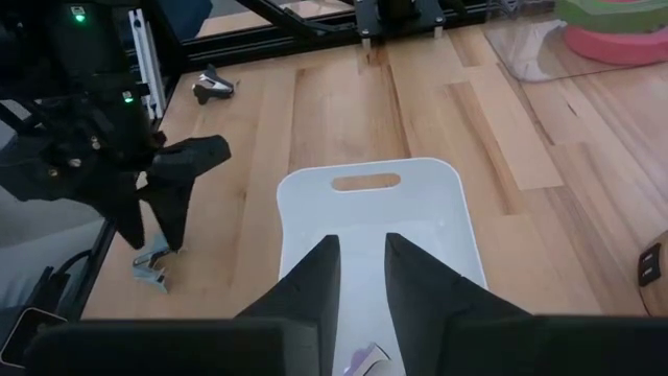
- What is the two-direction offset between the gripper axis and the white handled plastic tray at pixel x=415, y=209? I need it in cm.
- 6.4 centimetres right, then 6.4 centimetres down.
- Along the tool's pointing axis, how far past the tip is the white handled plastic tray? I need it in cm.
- 17.7 centimetres.
